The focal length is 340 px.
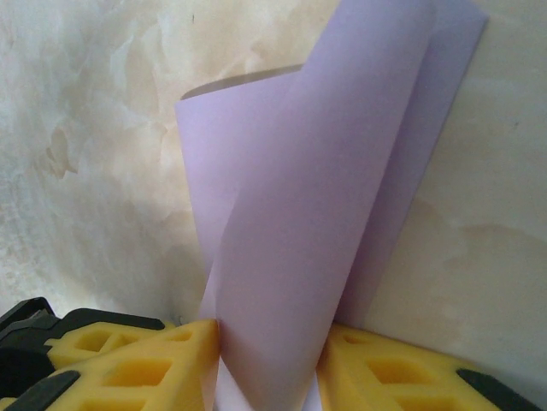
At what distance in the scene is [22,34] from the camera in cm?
18.5

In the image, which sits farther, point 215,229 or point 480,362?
point 215,229

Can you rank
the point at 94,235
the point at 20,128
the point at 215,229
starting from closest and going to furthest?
1. the point at 215,229
2. the point at 94,235
3. the point at 20,128

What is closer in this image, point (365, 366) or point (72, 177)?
point (365, 366)

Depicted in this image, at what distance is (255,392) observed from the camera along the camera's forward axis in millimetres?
89

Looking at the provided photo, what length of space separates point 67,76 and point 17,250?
0.269 m

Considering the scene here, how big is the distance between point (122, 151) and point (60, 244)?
13.8 cm

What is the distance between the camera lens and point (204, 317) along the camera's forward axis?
0.105 m

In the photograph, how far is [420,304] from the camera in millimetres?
71

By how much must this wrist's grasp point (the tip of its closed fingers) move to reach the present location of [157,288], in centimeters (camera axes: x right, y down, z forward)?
(-5.3, 0.0, 5.8)

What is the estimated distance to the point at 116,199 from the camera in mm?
156

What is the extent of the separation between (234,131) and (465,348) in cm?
7.5

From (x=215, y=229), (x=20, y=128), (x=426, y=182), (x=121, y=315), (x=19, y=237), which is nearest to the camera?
(x=426, y=182)

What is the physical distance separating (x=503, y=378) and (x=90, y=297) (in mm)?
229

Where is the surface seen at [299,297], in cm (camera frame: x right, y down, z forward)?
(0.6, 2.0, 7.5)

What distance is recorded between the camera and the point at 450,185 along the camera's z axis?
6.2 cm

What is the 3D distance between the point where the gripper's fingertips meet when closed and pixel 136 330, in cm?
6.2

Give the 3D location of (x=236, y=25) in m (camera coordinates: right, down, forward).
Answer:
(-0.010, -0.047, 0.086)

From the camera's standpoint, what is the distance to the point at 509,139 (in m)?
0.054

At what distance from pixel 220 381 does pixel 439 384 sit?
68mm

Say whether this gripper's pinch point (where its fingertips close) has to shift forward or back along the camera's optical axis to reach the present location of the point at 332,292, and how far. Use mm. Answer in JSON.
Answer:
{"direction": "back", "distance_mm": 19}

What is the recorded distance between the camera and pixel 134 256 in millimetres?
159

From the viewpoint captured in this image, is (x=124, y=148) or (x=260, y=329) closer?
(x=260, y=329)

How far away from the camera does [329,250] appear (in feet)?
0.231

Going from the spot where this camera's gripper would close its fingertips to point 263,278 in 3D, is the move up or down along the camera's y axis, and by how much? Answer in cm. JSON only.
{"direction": "up", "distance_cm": 1.9}

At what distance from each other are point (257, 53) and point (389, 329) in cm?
7.4

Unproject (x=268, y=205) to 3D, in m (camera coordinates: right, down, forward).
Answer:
(-0.001, -0.001, 0.075)
